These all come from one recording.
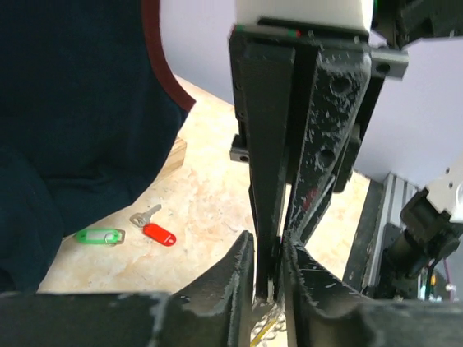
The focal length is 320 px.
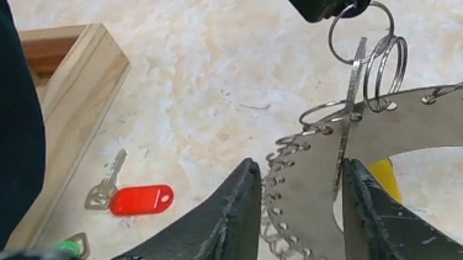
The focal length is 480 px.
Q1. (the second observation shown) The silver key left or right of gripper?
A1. left

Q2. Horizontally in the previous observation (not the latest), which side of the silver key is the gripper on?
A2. right

